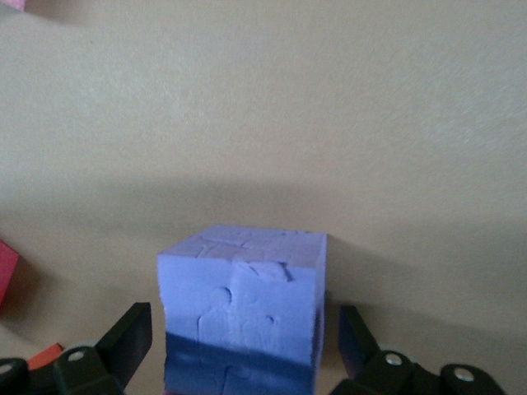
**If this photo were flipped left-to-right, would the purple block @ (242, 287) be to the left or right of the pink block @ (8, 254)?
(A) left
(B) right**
A

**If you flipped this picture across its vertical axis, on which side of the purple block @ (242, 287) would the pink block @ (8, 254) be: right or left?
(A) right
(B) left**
A

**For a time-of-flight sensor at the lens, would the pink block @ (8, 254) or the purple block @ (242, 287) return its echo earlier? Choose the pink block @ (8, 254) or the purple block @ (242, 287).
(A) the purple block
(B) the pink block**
A

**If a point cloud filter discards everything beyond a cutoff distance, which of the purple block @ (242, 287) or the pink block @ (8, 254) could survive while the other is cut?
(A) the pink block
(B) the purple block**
B

